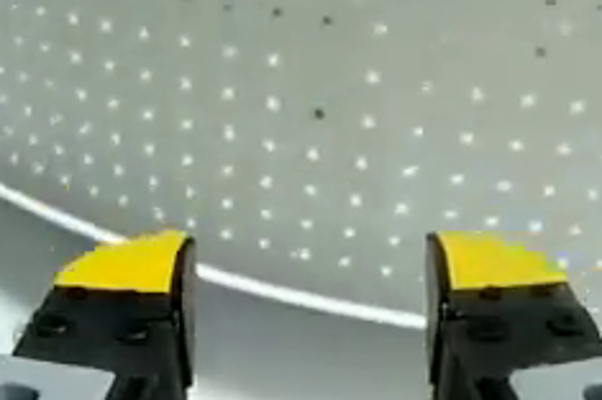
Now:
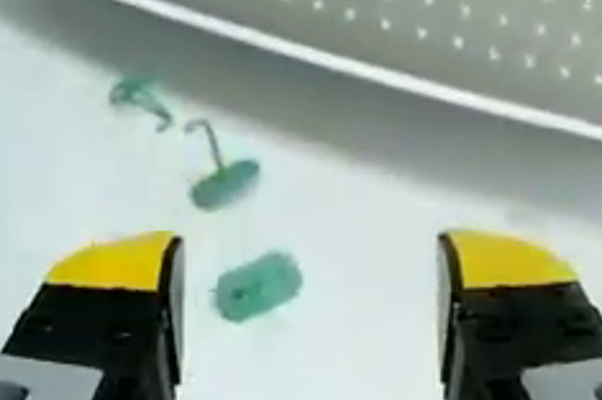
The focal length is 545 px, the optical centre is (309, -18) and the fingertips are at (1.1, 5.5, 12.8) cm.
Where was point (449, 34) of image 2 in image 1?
[383, 234]
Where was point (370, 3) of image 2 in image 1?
[287, 204]
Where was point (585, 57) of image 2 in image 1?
[545, 242]
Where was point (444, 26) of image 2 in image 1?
[376, 226]
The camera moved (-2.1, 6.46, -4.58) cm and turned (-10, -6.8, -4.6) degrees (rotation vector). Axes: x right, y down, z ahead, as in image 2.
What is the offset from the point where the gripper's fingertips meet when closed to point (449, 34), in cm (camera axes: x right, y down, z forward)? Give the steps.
Match in image 1: (383, 234)
Lens distortion: too large to triangulate
Estimated depth ≈ 35.9 cm
Right of the camera ≈ 9.5 cm
Down from the camera ≈ 3.5 cm
From the fingertips = (right, down, depth) − fingertips = (9.5, 3.5, 35.9) − (1.1, 5.5, 12.8) = (8.4, -2.0, 23.1) cm
Would the fingertips close on that exact spot? no
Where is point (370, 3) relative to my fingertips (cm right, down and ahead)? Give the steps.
Match in image 1: (287, 204)
Lens distortion: too large to triangulate
Estimated depth ≈ 37.4 cm
Right of the camera = (x − centre x) × depth / focal length = (370 − 309) × 37.4 / 545 = 4.2 cm
Down from the camera = (y − centre y) × depth / focal length = (3 − (-18)) × 37.4 / 545 = 1.4 cm
From the fingertips = (right, down, depth) − fingertips = (4.2, 1.4, 37.4) − (1.1, 5.5, 12.8) = (3.1, -4.1, 24.6) cm
Would the fingertips close on that exact spot? no
